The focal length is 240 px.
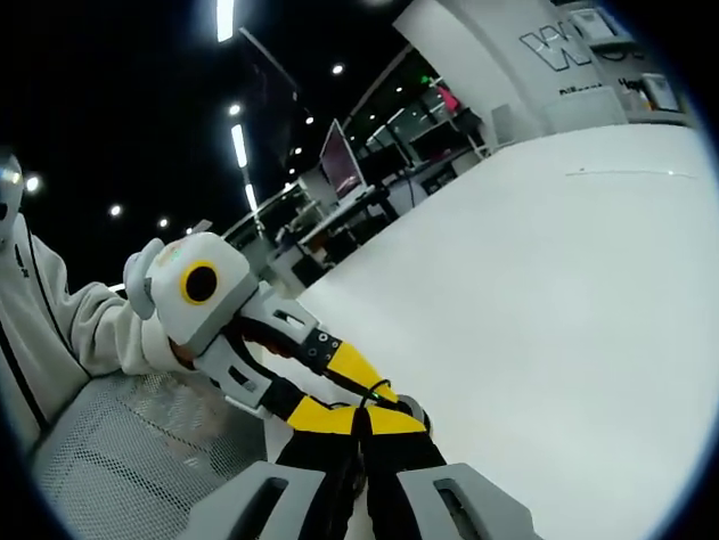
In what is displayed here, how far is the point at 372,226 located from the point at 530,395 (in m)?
2.788

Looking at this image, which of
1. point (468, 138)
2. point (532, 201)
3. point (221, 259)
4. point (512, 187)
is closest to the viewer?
point (221, 259)

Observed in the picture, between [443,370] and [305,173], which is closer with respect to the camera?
[443,370]

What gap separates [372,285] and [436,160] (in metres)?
2.131

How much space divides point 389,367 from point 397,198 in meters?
2.035

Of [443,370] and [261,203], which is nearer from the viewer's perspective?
[443,370]

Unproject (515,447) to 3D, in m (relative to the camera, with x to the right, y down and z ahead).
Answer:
(0.078, 0.085, 0.075)

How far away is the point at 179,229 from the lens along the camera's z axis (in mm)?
3564

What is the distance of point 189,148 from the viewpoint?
214.4 centimetres

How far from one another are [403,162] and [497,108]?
4.191 feet

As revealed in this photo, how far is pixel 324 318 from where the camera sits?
36.5cm

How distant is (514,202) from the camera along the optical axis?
0.319 m

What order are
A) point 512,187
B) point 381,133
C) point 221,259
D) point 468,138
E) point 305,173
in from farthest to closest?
1. point 305,173
2. point 381,133
3. point 468,138
4. point 512,187
5. point 221,259

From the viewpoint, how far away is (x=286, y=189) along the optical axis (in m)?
4.643

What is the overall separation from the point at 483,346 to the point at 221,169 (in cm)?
405.9

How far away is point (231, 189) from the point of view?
387.4 centimetres

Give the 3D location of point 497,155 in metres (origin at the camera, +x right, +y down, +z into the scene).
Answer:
(0.539, -0.465, 0.763)

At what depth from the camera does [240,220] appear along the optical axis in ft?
15.428

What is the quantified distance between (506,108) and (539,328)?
2298mm

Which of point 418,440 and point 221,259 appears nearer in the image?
point 418,440

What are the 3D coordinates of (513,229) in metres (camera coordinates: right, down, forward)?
(0.191, -0.054, 0.255)

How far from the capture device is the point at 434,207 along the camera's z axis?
0.557m

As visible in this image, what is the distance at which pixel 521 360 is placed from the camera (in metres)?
0.118
